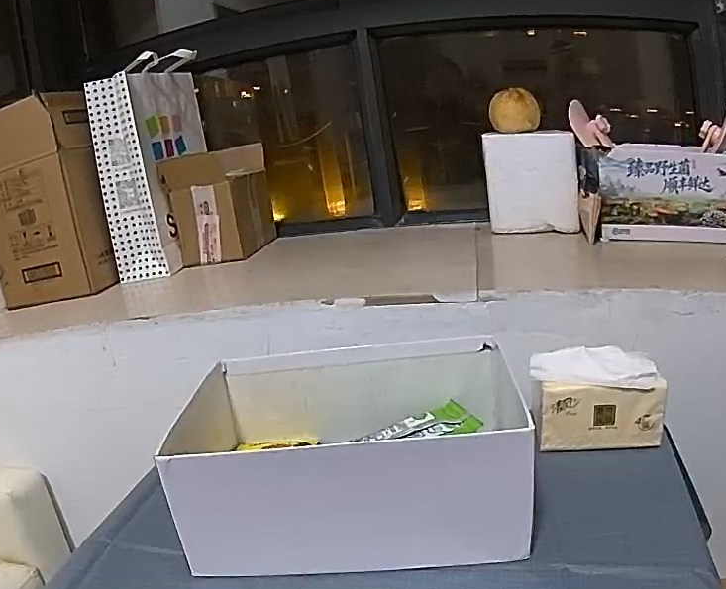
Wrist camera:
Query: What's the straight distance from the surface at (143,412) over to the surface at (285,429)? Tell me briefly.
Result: Looks like 342 millimetres.
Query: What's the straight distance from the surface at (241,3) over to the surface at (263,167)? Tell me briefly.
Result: Looks like 401 millimetres.
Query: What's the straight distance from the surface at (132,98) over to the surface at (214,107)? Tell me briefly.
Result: Looks like 309 millimetres.
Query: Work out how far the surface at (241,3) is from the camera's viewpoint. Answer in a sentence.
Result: Its depth is about 1259 millimetres.
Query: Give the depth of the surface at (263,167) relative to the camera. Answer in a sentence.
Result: It's 1291 millimetres away.
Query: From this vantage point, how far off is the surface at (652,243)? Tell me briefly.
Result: Roughly 942 millimetres from the viewpoint.
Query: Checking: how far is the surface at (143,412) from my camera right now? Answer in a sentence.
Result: It's about 873 millimetres away.
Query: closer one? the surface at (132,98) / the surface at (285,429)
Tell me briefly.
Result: The surface at (285,429), I think.
